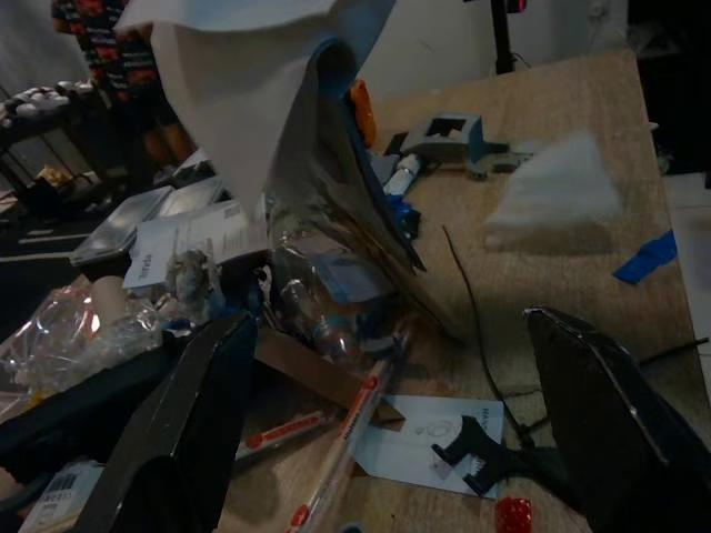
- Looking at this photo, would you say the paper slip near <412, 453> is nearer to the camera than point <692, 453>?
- Nope.
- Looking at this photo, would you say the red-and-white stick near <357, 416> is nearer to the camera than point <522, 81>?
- Yep.
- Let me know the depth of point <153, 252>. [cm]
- About 42.7 cm.
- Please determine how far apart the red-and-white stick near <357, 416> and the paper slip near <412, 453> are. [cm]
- About 3.7 cm.
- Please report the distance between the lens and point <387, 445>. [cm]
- About 25.5 cm.
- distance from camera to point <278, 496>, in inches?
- About 10.0 in.
